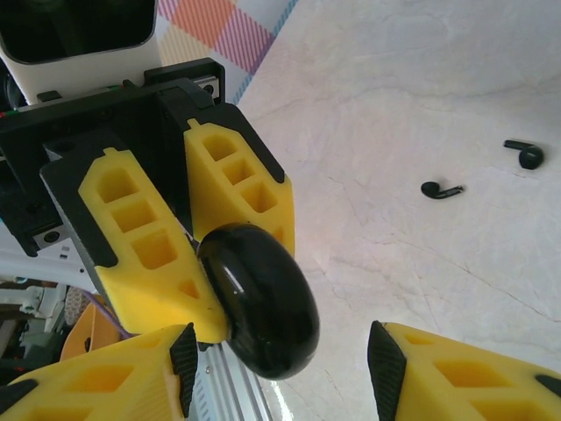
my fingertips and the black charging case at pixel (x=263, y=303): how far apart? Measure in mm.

approximately 14 millimeters

